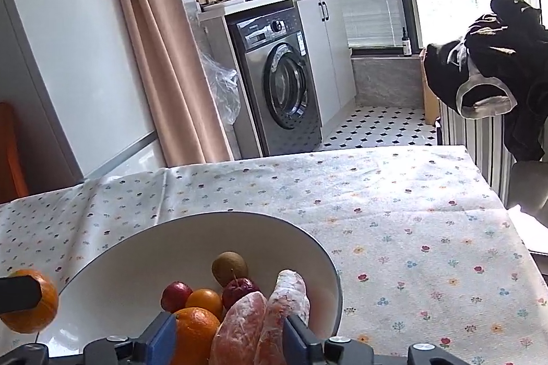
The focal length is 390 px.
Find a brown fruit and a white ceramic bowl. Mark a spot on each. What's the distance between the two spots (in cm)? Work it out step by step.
Brown fruit: pixel (229, 266), depth: about 27.4 cm
White ceramic bowl: pixel (112, 297), depth: about 29.7 cm
Offset across the image: about 9.6 cm
Depth offset = 29.7 - 27.4 = 2.3 cm
Distance = sqrt(offset across the image^2 + depth offset^2) = sqrt(9.6^2 + 2.3^2) = 9.9 cm
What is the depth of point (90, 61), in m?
1.024
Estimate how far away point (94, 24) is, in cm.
100.8
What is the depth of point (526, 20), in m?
0.673
